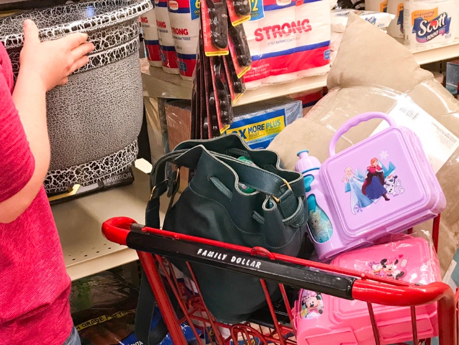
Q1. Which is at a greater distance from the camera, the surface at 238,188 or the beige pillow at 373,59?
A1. beige pillow at 373,59

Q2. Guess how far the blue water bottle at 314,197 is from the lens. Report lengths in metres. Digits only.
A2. 1.58

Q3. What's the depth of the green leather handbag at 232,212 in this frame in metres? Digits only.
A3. 1.48

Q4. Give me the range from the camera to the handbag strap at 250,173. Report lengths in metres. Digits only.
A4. 1.47

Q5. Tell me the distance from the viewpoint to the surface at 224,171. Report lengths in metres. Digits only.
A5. 1.47

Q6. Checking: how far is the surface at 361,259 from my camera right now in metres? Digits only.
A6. 1.50

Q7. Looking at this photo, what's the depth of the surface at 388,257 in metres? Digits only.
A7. 1.47

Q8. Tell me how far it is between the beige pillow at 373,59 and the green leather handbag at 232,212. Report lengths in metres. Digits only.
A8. 0.52

